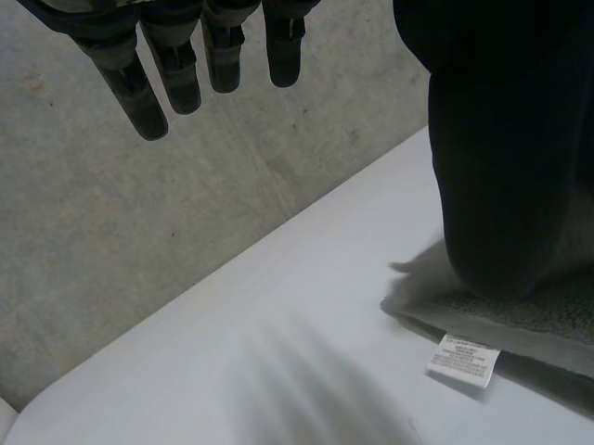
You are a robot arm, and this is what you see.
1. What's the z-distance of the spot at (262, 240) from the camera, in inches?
28.1 in
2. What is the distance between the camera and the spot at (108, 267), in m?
0.619 m
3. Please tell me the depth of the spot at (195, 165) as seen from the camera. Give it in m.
0.654 m
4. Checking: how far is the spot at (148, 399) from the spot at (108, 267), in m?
0.276 m
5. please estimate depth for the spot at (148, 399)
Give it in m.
0.429 m
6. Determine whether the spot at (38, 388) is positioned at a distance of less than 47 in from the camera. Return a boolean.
True
